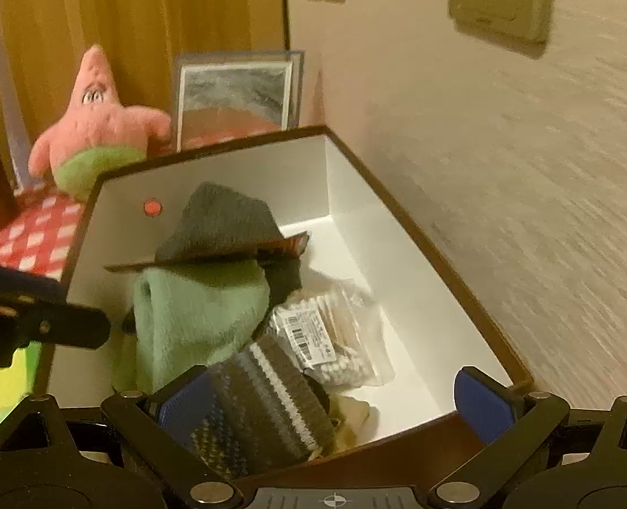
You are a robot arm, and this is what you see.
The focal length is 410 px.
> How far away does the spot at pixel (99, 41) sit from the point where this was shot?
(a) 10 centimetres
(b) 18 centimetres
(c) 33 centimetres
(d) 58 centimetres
(d) 58 centimetres
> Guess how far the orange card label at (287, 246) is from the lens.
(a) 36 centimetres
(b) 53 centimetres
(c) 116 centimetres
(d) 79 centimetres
(a) 36 centimetres
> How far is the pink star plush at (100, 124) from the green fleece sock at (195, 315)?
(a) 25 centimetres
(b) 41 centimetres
(b) 41 centimetres
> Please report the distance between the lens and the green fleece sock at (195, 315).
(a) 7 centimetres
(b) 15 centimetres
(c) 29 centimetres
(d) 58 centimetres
(c) 29 centimetres
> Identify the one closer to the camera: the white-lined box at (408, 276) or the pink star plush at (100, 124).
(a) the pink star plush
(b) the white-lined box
(b) the white-lined box
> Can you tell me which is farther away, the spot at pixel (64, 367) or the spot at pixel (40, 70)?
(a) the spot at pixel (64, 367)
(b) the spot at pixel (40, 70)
(b) the spot at pixel (40, 70)
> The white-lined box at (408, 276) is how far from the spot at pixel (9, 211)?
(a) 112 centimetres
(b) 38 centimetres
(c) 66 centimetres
(c) 66 centimetres
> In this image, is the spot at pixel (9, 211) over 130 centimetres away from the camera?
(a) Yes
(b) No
(b) No
